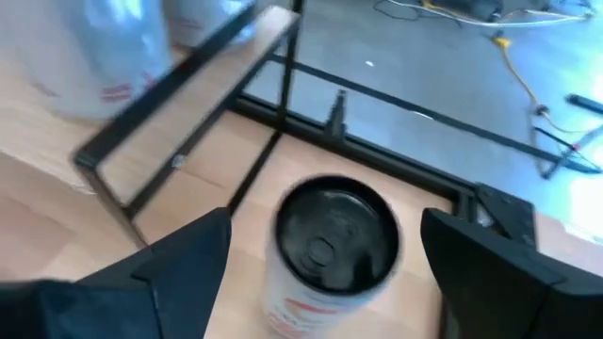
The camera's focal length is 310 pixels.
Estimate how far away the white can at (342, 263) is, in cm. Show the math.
Actual size ≈ 5.0 cm
Edge pixels: (267, 245), (390, 276)
Size in the image = √((390 - 267)² + (276 - 245)²) = 127 px
Depth = focal length · actual size / size in the image = 310 · 5.0 / 127 = 12.2 cm
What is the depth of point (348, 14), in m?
2.26
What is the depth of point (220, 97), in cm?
17.7
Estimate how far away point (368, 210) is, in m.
0.13
